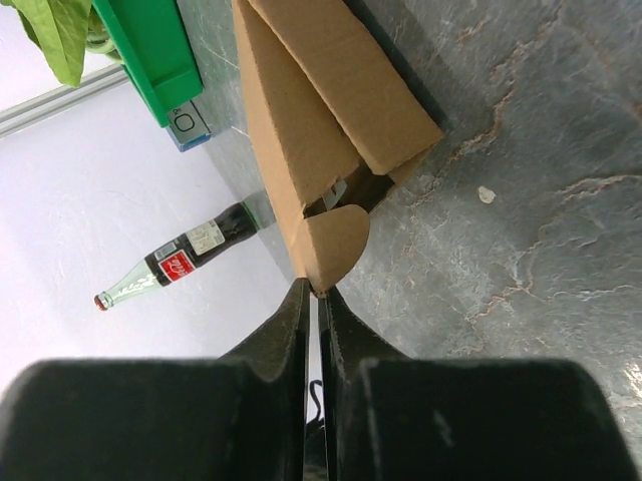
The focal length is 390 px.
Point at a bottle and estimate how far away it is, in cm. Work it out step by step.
Position in the image: (195, 248)
Opposite edges: (165, 245), (183, 276)
Size in pixels = sqrt((183 - 165)^2 + (276 - 245)^2) = 36 px
Physical size ≈ 5.9 cm
Distance = focal length * physical size / size in pixels = 390 * 5.9 / 36 = 63.9 cm
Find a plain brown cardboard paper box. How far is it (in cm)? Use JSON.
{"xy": [333, 114], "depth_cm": 12.1}
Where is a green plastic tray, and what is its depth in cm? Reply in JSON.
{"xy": [145, 29], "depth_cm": 32.8}
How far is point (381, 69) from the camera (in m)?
0.124
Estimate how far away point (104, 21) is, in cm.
29.6
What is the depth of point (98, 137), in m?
0.799
